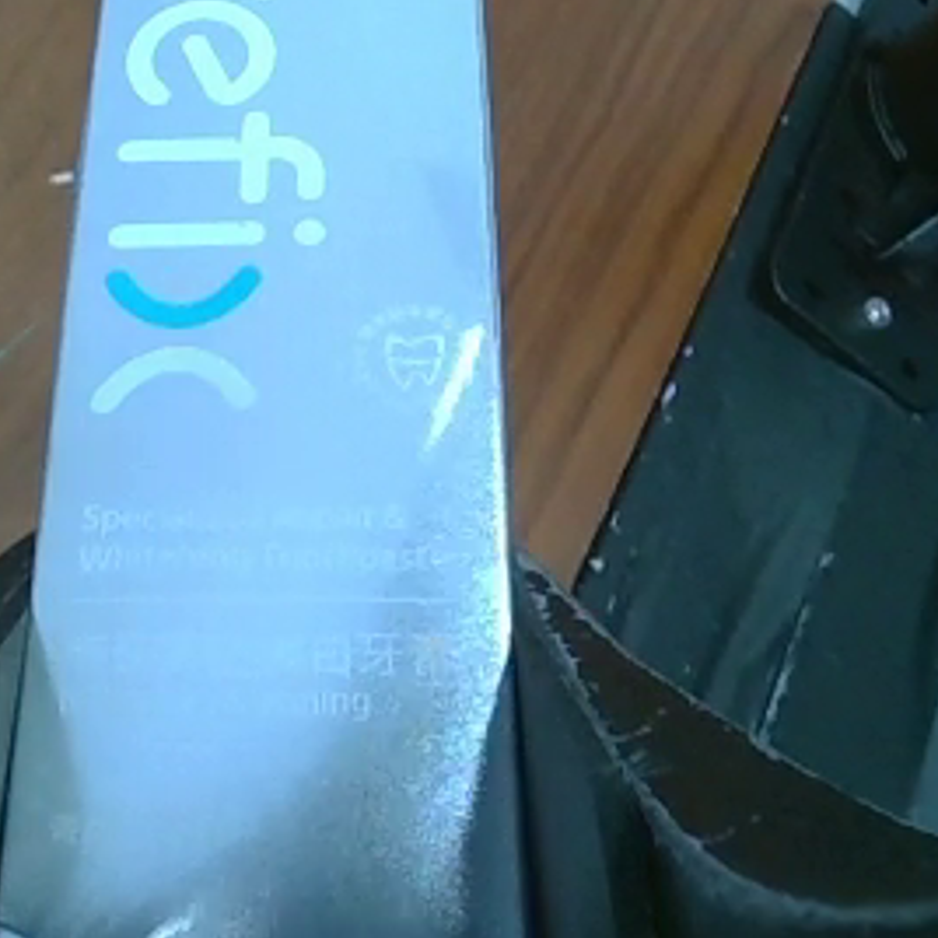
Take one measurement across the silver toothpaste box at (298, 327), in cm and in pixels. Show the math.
Real size ~ 4.2 cm
Edge pixels: (64, 327), (498, 327)
Apparent size = 498 - 64 = 434 px
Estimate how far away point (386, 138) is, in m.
0.143
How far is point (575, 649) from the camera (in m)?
0.106
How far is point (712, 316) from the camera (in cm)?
39.2
